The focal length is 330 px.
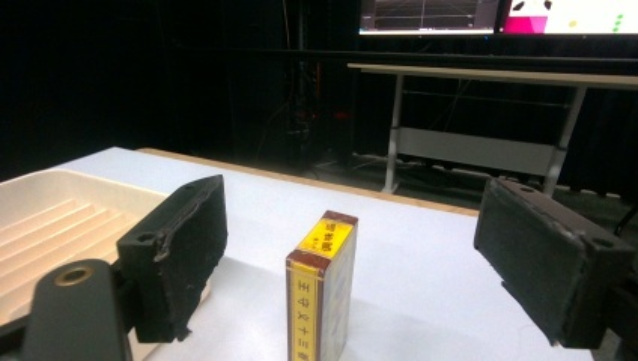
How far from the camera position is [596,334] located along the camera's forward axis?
6.6 centimetres

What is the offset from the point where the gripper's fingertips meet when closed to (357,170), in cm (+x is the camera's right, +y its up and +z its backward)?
(24.6, 6.8, -203.5)

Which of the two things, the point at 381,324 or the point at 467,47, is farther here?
the point at 467,47

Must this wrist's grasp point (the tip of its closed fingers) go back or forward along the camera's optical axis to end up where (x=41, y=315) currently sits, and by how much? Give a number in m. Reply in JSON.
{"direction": "back", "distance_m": 0.062}

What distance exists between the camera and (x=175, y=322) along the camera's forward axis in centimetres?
6.9

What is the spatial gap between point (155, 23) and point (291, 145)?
0.95m

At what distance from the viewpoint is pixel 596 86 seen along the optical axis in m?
1.08

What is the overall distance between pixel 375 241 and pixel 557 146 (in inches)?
56.76

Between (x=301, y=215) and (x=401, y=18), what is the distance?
199.0cm

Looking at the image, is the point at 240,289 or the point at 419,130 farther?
the point at 419,130

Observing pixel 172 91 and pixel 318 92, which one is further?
pixel 318 92

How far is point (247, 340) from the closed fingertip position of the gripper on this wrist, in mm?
210

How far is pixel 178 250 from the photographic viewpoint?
0.230 feet

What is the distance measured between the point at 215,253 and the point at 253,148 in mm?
1670

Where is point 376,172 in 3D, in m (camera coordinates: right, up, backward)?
(0.377, 0.051, -2.116)

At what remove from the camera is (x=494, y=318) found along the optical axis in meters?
0.29

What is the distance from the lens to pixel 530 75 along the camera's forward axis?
111.7cm

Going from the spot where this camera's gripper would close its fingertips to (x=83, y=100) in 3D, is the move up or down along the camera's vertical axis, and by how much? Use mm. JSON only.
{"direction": "up", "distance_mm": 297}

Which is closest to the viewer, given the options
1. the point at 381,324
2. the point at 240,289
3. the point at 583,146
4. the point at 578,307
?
the point at 578,307

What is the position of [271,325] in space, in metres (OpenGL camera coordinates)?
(-0.040, -0.126, -0.281)

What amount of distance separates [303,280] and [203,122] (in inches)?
63.09

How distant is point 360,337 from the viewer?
271mm

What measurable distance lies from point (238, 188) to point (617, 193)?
1972mm

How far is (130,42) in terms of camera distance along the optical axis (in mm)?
1301

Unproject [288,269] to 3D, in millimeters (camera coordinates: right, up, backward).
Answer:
(-17, -49, -180)

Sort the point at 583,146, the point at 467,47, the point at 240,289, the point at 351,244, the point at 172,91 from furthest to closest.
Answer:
the point at 467,47 > the point at 583,146 > the point at 172,91 > the point at 240,289 > the point at 351,244

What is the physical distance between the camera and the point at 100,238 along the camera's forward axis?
30.3 cm
